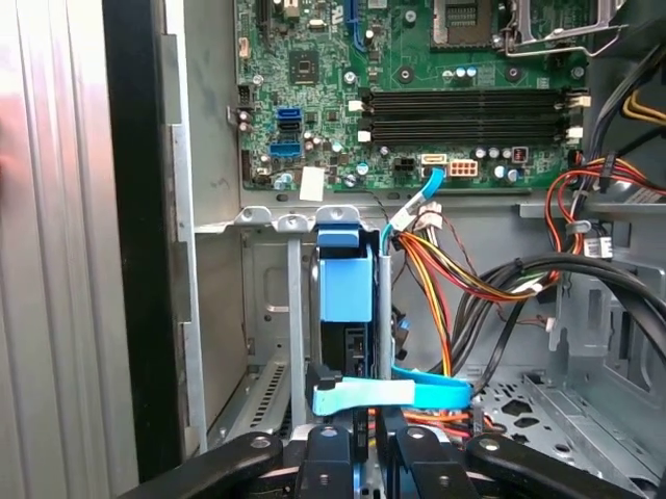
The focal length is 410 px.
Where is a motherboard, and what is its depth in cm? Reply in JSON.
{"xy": [373, 93], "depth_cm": 28.9}
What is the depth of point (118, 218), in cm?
15.4
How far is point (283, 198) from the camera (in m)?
0.312
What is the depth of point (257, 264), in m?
0.331
